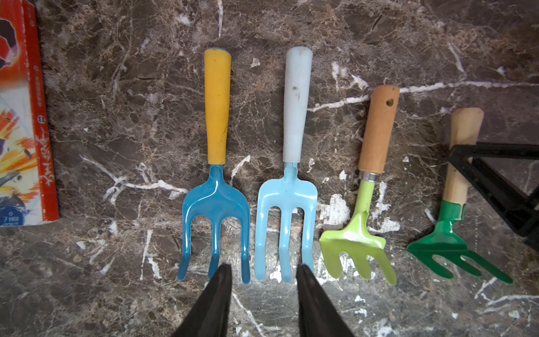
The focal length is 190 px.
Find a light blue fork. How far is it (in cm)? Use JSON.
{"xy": [289, 193], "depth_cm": 19.6}
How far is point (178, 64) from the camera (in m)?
0.195
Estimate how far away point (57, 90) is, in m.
0.194
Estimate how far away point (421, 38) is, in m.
0.198
